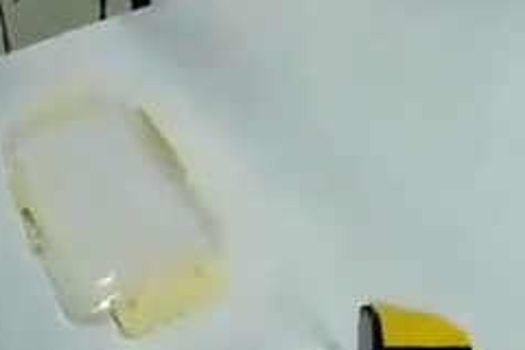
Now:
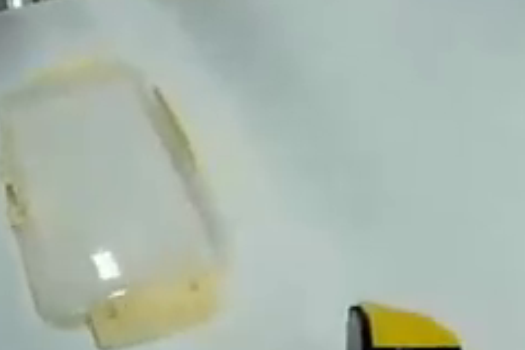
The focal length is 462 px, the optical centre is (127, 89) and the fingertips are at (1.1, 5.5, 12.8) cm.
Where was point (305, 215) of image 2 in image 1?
[291, 202]
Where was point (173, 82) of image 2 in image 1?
[155, 102]
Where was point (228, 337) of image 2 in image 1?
[236, 312]
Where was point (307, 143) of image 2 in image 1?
[284, 140]
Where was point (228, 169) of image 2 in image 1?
[216, 172]
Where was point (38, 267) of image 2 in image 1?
[61, 277]
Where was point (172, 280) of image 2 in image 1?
[179, 271]
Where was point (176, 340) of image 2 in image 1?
[190, 319]
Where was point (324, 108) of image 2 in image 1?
[296, 107]
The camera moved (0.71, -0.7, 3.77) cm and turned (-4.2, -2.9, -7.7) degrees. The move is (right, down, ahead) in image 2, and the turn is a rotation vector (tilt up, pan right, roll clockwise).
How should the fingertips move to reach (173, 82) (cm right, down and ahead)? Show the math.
Match in image 1: (155, 102)
Lens distortion: small
Corrected for the turn = (155, 102) rotated by (4.2, 2.9, 7.7) degrees = (179, 73)
Parallax in y = 73 - 82 = -9 px, too small to triangulate
Estimated depth ≈ 33.8 cm
Right of the camera = (x - centre x) · depth / focal length = (173 - 127) · 33.8 / 462 = 3.4 cm
Down from the camera = (y - centre y) · depth / focal length = (82 - 89) · 33.8 / 462 = -0.5 cm
From the fingertips = (right, down, depth) - fingertips = (3.4, -0.5, 33.8) - (1.1, 5.5, 12.8) = (2.3, -6.0, 21.0) cm
Between the fingers? no
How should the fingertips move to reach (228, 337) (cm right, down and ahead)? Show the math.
Match in image 1: (236, 312)
Lens distortion: too large to triangulate
Estimated depth ≈ 19.5 cm
Right of the camera ≈ 4.9 cm
Down from the camera ≈ 11.9 cm
From the fingertips = (right, down, depth) - fingertips = (4.9, 11.9, 19.5) - (1.1, 5.5, 12.8) = (3.8, 6.4, 6.7) cm
Between the fingers? no
